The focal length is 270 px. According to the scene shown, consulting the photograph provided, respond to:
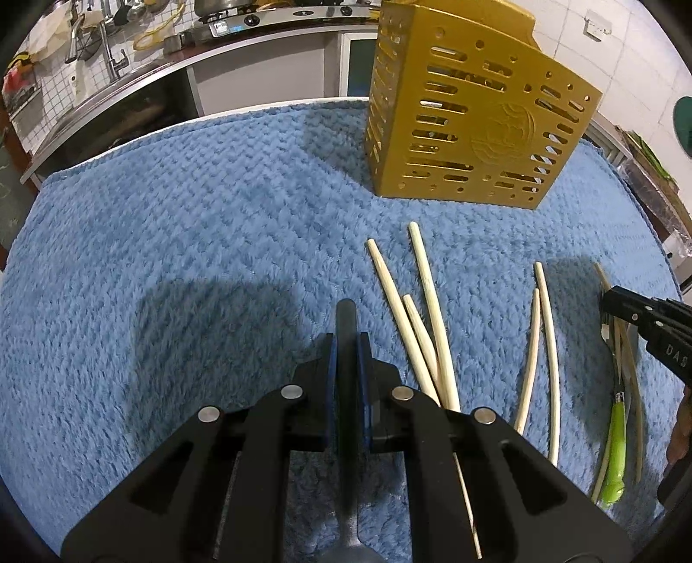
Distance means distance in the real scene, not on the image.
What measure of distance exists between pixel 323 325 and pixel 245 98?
98.7 centimetres

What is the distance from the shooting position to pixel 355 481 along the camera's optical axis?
0.093m

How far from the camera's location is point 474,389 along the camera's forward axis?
0.386ft

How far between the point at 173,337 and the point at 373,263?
0.397 feet

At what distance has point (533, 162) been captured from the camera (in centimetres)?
14.8

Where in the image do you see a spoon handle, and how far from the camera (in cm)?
(346, 328), 12.8 cm

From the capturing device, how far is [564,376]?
12.0 cm

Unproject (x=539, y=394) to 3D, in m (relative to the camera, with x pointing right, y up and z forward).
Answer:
(0.113, -0.069, 0.115)

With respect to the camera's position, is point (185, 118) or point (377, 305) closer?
point (377, 305)

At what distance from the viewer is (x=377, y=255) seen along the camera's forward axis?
151 mm

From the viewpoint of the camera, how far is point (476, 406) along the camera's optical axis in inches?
4.46

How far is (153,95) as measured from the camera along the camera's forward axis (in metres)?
0.533

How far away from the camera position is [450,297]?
0.144 metres

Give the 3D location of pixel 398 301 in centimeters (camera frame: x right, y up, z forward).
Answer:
(2.7, -1.3, 13.7)

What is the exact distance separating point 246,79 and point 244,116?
745mm

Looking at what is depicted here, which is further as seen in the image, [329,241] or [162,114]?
[162,114]

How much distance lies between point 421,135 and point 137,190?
0.235 metres

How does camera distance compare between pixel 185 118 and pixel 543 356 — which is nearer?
pixel 543 356
